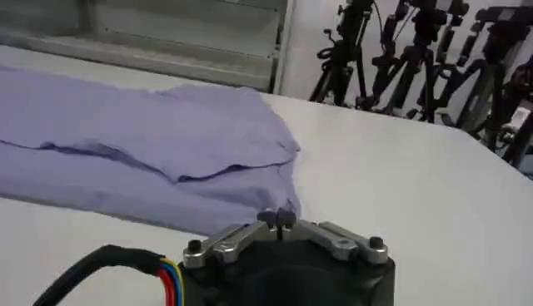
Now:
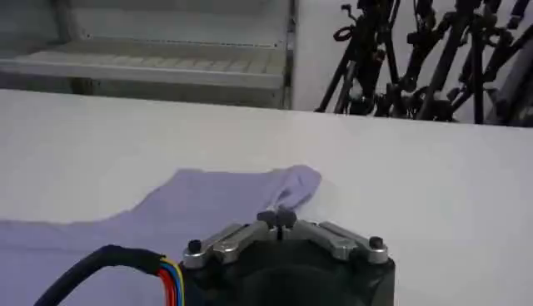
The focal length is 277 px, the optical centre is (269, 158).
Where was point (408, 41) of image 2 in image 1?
[372, 63]
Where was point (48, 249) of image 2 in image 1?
[106, 130]
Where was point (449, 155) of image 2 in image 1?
[368, 128]
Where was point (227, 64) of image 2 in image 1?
[225, 65]
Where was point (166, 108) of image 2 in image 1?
[175, 80]
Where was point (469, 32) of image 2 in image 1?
[423, 63]
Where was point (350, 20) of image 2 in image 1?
[330, 42]
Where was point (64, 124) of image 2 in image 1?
[102, 79]
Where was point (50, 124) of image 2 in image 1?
[92, 78]
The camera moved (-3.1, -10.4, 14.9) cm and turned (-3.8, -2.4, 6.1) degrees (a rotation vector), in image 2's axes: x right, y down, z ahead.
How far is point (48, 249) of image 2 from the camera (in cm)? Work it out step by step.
In image 1: (106, 130)
Lens distortion: small
Corrected for the turn = (106, 130) rotated by (3.8, 2.4, -6.1) degrees = (117, 129)
Parallax in y = 129 - 249 = -120 px
Pixels from centre = 129 - 158 = -29 px
Depth = (focal length * move down - pixels from centre * move ahead) / parallax = (277 * (-10.4) - (-29) * 14.9) / (-120) = (-2880.8 - (-432.1)) / (-120) = -2448.7 / (-120) = 20.4 cm
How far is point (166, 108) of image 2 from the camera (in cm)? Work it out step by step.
In image 1: (175, 80)
Lens distortion: small
Corrected for the turn = (175, 80) rotated by (3.8, 2.4, -6.1) degrees = (177, 71)
Parallax in y = 71 - 108 = -37 px
Pixels from centre = 71 - 158 = -87 px
Depth = (focal length * move down - pixels from centre * move ahead) / parallax = (277 * (-10.4) - (-87) * 14.9) / (-37) = (-2880.8 - (-1296.3)) / (-37) = -1584.5 / (-37) = 42.8 cm
